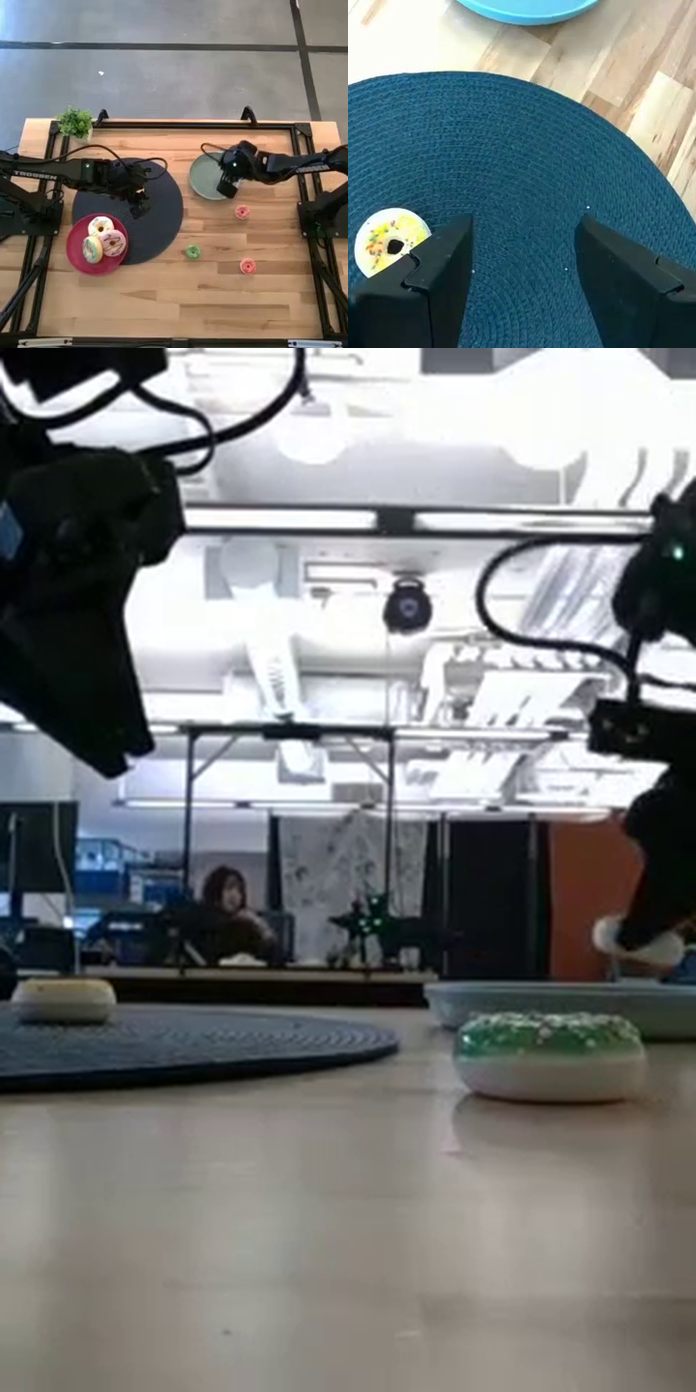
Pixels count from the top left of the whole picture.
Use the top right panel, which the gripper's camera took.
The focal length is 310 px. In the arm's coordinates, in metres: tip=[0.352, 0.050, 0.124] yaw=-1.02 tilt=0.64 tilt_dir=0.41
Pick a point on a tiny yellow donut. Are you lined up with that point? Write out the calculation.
Tiny yellow donut: at (391, 241)
Where the gripper would land if lowered vertically: (498, 250)
Gap right in the image ≈ -0.074 m
Gap up in the image ≈ 0.006 m
Image right, in the arm's axes = (cos(yaw), sin(yaw)) = (cos(-1.02), sin(-1.02)) = (0.523, -0.852)
Image up, in the arm's axes = (-sin(yaw), cos(yaw)) = (0.852, 0.523)
Move = gap right × image right + gap up × image up = -0.074 × (0.523, -0.852) + 0.006 × (0.852, 0.523) = (-0.034, 0.066) m
Target = tip + move = (0.352, 0.050) + (-0.034, 0.066) = (0.318, 0.116) m
Length of the move = √((-0.034)² + 0.066²) = 0.074 m
Lined up (within 0.02 m)? 0.074 ≥ 0.02, so no
